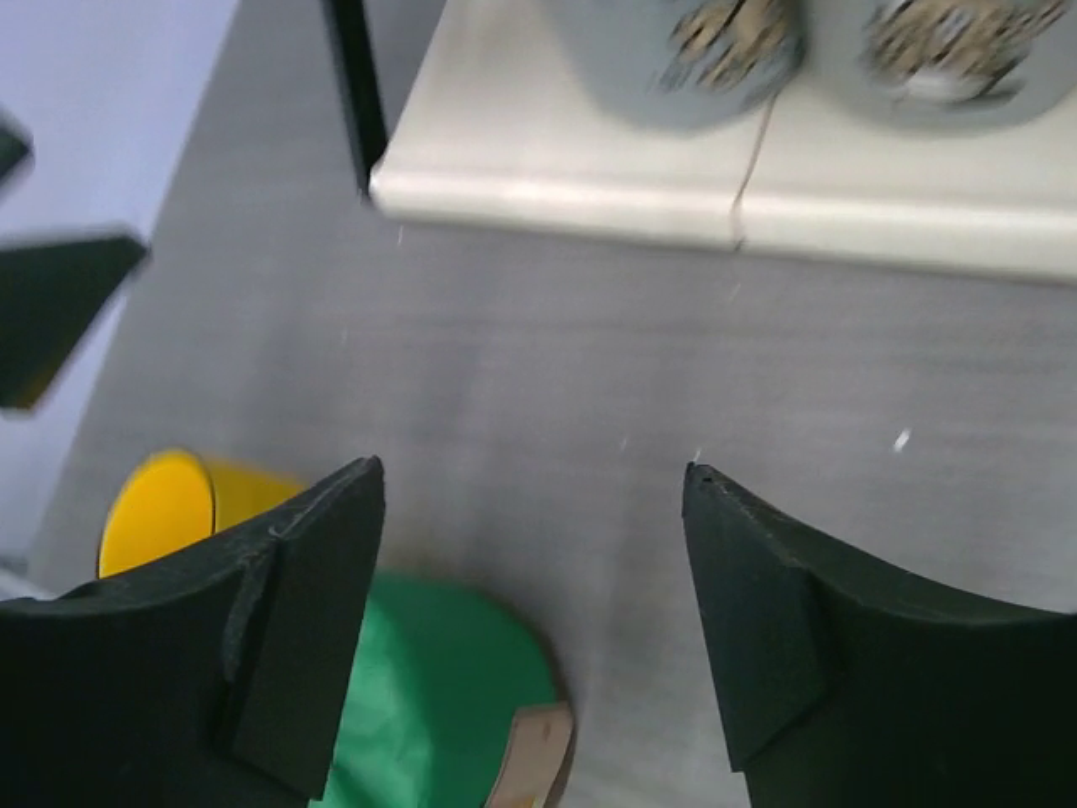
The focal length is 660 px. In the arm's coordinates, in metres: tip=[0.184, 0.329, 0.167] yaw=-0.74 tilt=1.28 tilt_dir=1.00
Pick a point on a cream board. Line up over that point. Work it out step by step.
Cream board: at (502, 142)
Going straight down, the gripper lands at: (714, 560)
Error right in the picture ≈ -0.085 m
Error up in the picture ≈ 0.223 m
Picture right, in the arm's axes = (cos(yaw), sin(yaw)) = (cos(-0.74), sin(-0.74)) = (0.738, -0.674)
Picture up, in the arm's axes = (-sin(yaw), cos(yaw)) = (0.674, 0.738)
Move = error right * picture right + error up * picture up = -0.085 * (0.738, -0.674) + 0.223 * (0.674, 0.738) = (0.088, 0.222) m
Target = tip + move = (0.184, 0.329) + (0.088, 0.222) = (0.272, 0.551) m
Length of the move = sqrt(0.088^2 + 0.222^2) = 0.239 m
Lined up before moving (within 0.02 m)? 0.239 >= 0.02, so no
